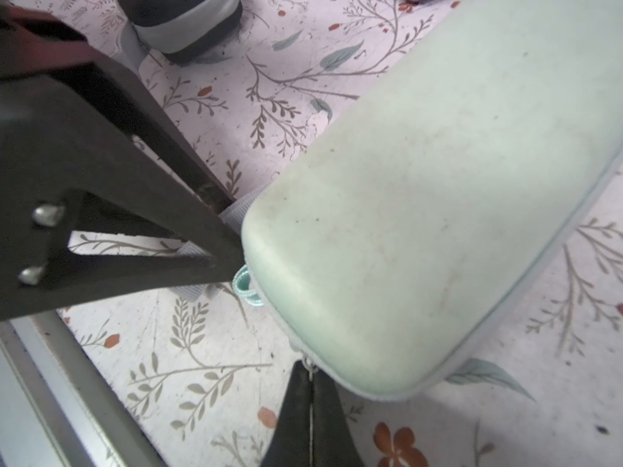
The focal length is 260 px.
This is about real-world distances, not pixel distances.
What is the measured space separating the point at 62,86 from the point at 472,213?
0.12 metres

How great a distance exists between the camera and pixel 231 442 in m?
0.10

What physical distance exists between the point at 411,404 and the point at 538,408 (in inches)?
1.60

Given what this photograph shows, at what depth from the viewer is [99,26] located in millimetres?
258

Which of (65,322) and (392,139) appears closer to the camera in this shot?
(392,139)

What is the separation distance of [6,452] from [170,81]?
220 millimetres

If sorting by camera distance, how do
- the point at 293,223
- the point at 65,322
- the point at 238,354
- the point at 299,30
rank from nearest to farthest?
1. the point at 293,223
2. the point at 238,354
3. the point at 65,322
4. the point at 299,30

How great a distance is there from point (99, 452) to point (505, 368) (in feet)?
0.55

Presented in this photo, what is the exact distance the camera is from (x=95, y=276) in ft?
0.28

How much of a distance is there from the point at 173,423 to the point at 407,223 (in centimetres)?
12.2

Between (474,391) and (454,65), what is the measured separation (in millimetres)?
117

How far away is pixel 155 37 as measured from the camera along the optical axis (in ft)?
0.59

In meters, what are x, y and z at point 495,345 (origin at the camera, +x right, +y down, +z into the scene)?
(0.068, 0.039, 0.097)

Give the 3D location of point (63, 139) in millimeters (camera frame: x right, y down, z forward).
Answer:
(-58, -21, 60)

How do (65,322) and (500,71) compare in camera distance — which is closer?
(500,71)

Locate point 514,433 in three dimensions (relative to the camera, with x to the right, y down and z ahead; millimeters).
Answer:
(68, 62, 88)

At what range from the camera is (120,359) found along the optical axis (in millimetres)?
127

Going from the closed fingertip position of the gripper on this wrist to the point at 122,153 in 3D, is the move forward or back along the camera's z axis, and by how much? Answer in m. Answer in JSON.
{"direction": "back", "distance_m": 0.025}

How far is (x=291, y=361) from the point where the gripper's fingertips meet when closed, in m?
0.02

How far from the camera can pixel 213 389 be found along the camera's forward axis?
113 millimetres

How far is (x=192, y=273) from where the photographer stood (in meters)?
0.10

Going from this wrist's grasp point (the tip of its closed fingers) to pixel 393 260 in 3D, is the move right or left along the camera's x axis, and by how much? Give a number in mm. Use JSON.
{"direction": "right", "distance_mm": 25}

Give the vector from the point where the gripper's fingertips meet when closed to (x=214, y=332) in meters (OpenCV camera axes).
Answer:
(-0.045, -0.006, 0.025)

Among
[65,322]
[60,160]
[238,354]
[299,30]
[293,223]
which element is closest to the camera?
[60,160]

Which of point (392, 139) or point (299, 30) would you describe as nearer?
point (392, 139)

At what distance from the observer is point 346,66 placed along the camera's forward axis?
16.5 centimetres

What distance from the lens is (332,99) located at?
158 mm
